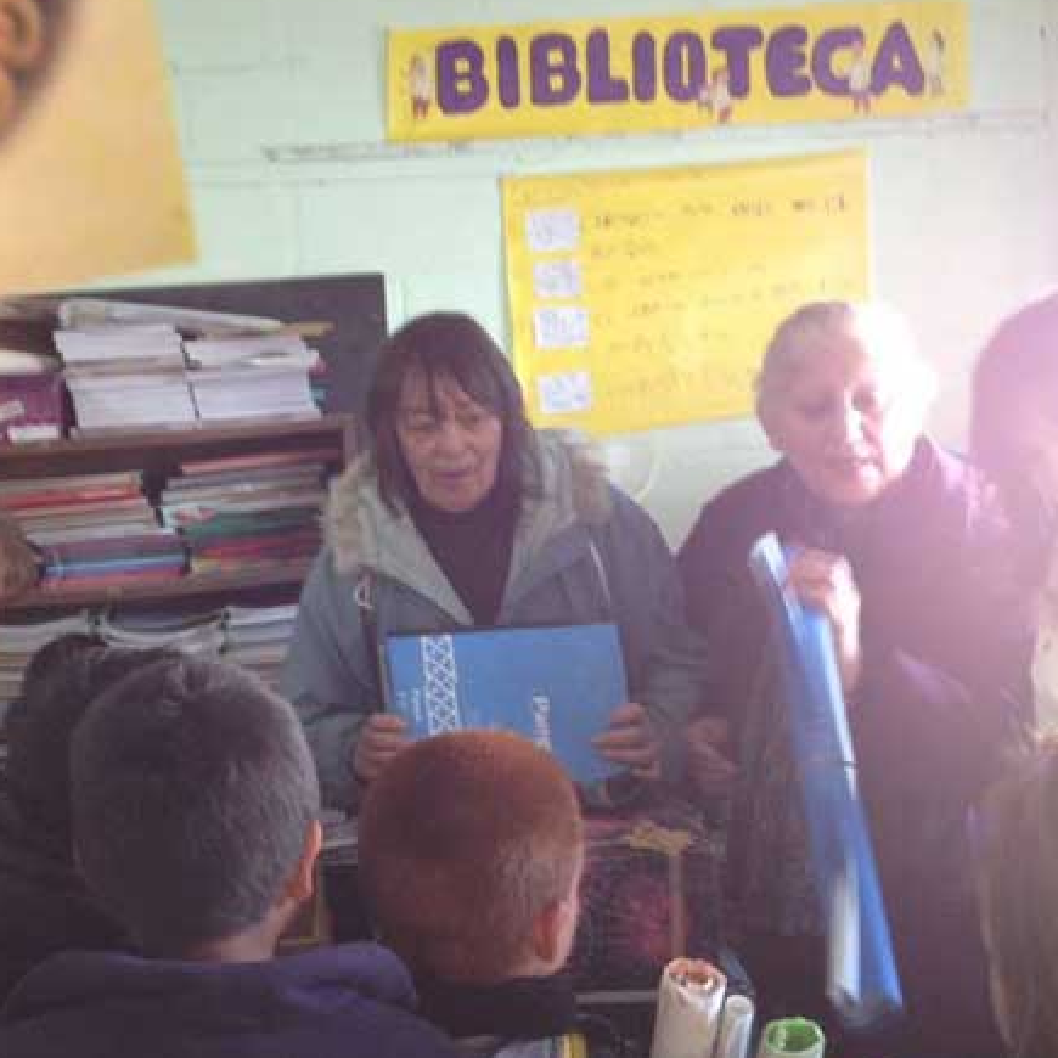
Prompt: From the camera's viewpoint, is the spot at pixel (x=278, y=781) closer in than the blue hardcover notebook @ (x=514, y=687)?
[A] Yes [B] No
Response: A

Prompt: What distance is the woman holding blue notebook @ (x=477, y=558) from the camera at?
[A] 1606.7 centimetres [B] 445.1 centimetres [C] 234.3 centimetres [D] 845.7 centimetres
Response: C

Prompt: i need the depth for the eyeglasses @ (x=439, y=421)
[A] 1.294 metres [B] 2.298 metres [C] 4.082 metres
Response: B

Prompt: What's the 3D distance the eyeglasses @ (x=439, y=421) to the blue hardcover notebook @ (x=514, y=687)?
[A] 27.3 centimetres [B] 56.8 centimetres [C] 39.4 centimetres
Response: C

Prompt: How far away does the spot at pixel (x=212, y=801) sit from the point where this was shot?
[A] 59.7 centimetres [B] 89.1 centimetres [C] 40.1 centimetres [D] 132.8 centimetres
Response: D

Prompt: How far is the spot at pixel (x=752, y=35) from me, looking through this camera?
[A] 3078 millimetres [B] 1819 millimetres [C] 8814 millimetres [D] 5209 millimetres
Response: A

